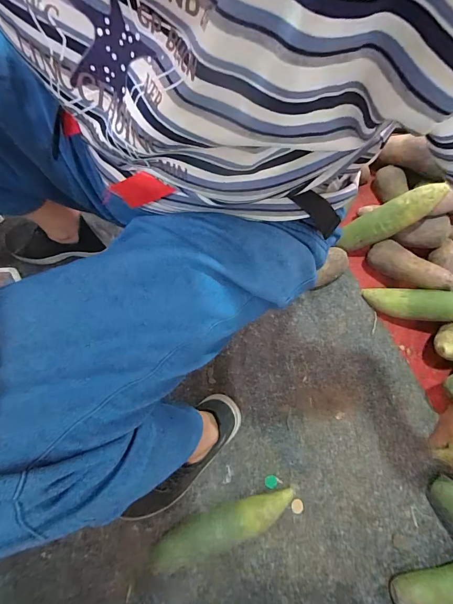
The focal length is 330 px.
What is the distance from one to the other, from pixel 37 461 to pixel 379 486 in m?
0.574

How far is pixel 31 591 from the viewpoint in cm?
49.7

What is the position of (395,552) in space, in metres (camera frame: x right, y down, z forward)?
(0.268, 0.398, 0.528)

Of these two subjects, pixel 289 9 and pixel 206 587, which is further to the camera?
pixel 206 587

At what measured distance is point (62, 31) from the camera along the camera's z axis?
0.653ft

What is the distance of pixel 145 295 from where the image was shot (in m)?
0.229

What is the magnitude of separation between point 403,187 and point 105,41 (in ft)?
2.321

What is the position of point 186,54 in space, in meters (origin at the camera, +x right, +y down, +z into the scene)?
(-0.019, -0.119, 0.160)

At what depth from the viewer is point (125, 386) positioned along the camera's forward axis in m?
0.216

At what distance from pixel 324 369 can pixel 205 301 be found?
43.4 cm

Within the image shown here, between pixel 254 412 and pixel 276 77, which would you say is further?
pixel 254 412

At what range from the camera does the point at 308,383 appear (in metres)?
0.617

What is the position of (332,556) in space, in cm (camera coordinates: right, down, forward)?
(16.5, 39.8, 52.1)

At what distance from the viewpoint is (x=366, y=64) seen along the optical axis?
0.145 m

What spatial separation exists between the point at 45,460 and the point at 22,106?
36.6 centimetres

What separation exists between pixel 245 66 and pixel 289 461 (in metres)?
0.577

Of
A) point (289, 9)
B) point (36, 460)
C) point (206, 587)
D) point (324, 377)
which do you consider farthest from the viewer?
point (324, 377)

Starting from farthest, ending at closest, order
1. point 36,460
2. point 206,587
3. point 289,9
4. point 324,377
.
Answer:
1. point 324,377
2. point 206,587
3. point 36,460
4. point 289,9

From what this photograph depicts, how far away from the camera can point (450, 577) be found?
48.3 cm

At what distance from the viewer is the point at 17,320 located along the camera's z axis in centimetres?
19.1

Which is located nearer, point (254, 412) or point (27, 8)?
point (27, 8)

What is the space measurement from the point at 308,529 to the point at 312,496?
0.047 meters

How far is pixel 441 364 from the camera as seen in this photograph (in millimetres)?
630
